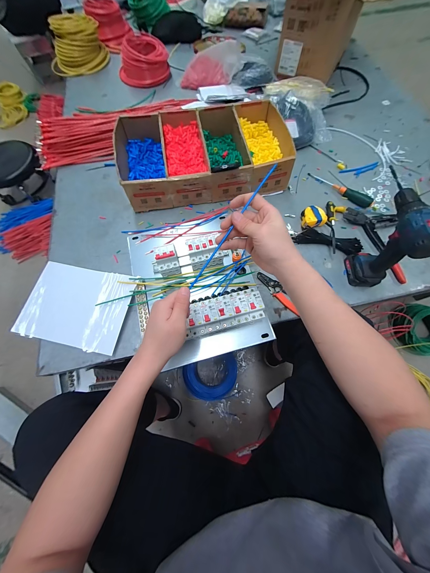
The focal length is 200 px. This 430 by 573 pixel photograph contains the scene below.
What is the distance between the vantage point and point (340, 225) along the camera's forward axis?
650 mm

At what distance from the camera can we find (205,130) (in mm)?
747

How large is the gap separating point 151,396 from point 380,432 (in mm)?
569

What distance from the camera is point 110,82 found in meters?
1.010

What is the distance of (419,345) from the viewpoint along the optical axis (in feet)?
2.885

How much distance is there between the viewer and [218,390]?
833mm

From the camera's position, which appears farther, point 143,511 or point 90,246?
point 90,246

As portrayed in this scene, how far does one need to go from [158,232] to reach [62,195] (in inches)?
14.70

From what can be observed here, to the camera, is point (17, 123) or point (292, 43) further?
point (17, 123)

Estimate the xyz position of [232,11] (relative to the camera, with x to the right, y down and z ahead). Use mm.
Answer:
(98, -1565, 1159)

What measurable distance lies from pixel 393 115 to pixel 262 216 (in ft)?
3.502

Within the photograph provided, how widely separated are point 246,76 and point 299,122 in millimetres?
402

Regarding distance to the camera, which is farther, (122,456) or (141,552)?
(141,552)

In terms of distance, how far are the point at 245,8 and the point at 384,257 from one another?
1.659 meters

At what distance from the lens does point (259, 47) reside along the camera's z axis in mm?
1156

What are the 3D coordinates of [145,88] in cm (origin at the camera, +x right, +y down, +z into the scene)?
(-34.4, -97.6, 100.4)

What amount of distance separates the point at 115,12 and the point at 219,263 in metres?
1.627

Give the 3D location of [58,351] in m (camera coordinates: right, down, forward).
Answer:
(-0.385, 0.161, 0.501)

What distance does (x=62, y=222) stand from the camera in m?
0.646

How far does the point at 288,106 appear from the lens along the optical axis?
0.763 meters

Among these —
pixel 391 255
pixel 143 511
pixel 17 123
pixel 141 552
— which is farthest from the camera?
pixel 17 123

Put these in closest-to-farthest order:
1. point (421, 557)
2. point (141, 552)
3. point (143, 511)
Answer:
1. point (421, 557)
2. point (141, 552)
3. point (143, 511)

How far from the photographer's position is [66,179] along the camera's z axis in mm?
722
